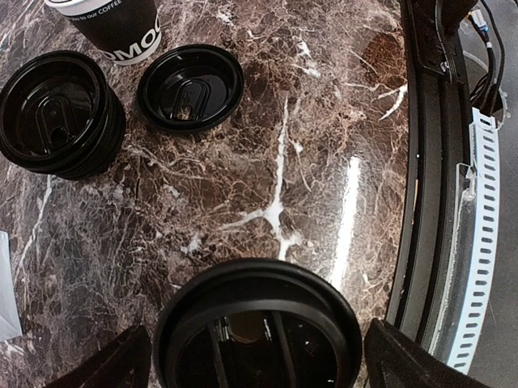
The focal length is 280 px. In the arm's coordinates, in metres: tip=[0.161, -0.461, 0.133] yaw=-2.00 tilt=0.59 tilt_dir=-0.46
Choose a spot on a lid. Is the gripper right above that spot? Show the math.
Lid: pixel (189, 92)
Where the gripper would land: (258, 342)
Offset right in the picture: about -0.053 m
Offset up in the picture: about 0.165 m
Picture right, in the arm's axes = (cos(yaw), sin(yaw)) = (cos(-2.00), sin(-2.00)) = (-0.416, -0.909)
Picture up, in the arm's axes = (-sin(yaw), cos(yaw)) = (0.909, -0.416)
Move = offset right * picture right + offset up * picture up = -0.053 * (-0.416, -0.909) + 0.165 * (0.909, -0.416) = (0.172, -0.020) m
New position = tip + move = (0.161, -0.461) + (0.172, -0.020) = (0.333, -0.481) m
Distance to move = sqrt(0.172^2 + (-0.020)^2) = 0.173 m
Lined up (within 0.02 m)? 0.173 >= 0.02, so no
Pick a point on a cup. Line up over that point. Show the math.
Cup: pixel (121, 27)
Where the gripper would land: (258, 342)
Offset right in the picture: about -0.105 m
Offset up in the picture: about 0.206 m
Picture right, in the arm's axes = (cos(yaw), sin(yaw)) = (cos(-2.00), sin(-2.00)) = (-0.416, -0.909)
Picture up, in the arm's axes = (-sin(yaw), cos(yaw)) = (0.909, -0.416)
Move = offset right * picture right + offset up * picture up = -0.105 * (-0.416, -0.909) + 0.206 * (0.909, -0.416) = (0.231, 0.010) m
New position = tip + move = (0.161, -0.461) + (0.231, 0.010) = (0.392, -0.451) m
Distance to move = sqrt(0.231^2 + 0.010^2) = 0.231 m
Lined up already (within 0.02 m)? 0.231 >= 0.02, so no
